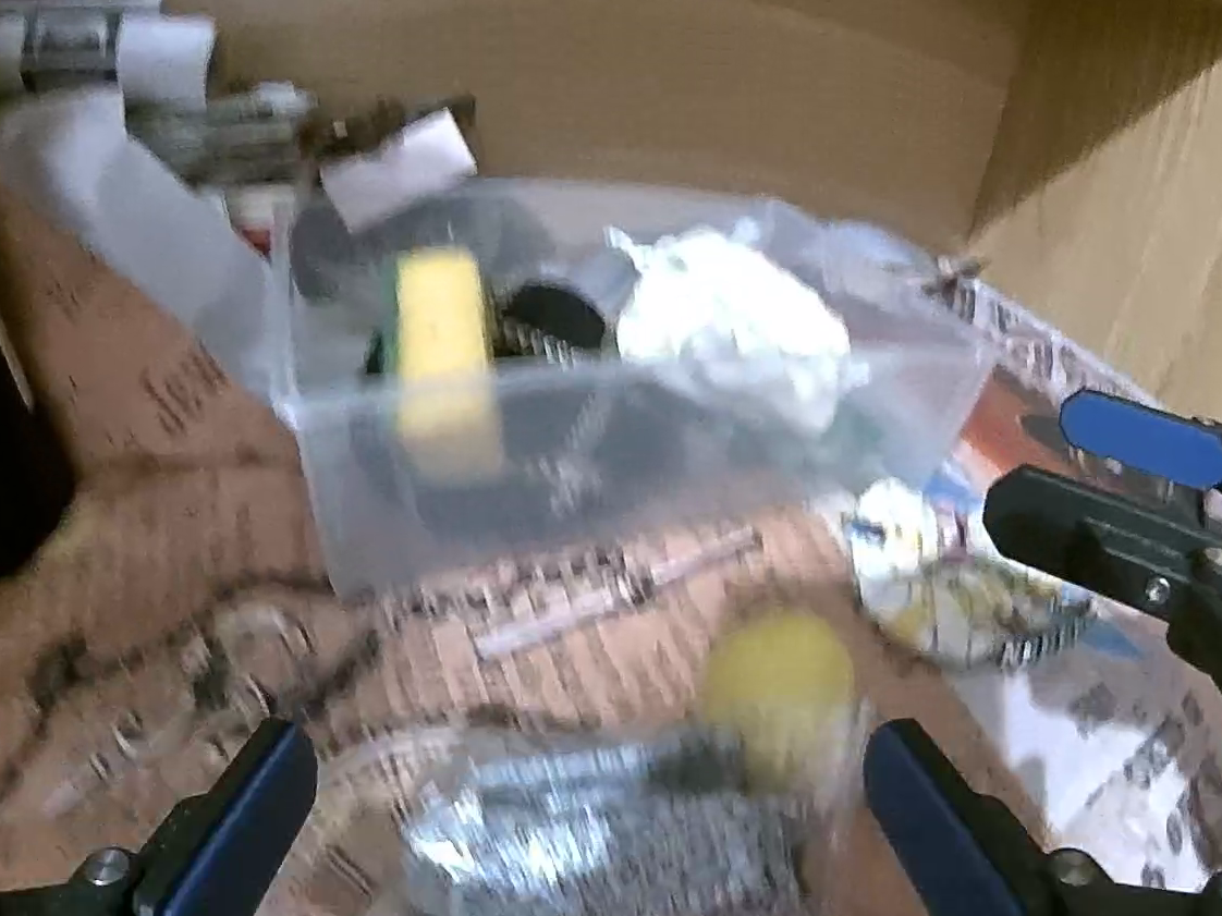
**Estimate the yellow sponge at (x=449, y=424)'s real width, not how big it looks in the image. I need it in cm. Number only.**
3

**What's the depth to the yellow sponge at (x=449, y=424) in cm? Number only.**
16

